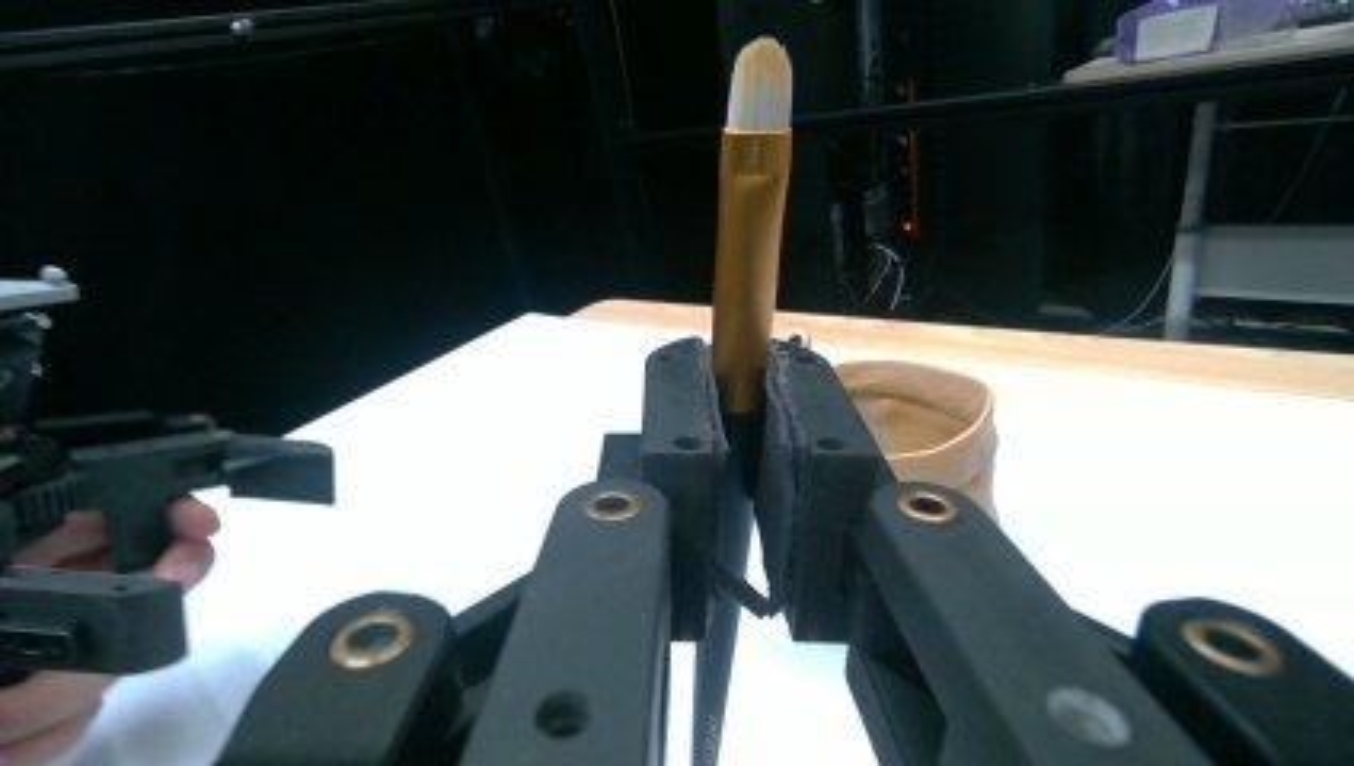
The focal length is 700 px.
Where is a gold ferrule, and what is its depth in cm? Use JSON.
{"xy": [755, 151], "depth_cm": 9.1}
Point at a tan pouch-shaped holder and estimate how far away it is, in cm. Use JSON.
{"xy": [924, 406], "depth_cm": 26.5}
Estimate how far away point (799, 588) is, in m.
0.083
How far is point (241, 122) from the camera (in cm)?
103.1
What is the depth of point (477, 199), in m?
1.420
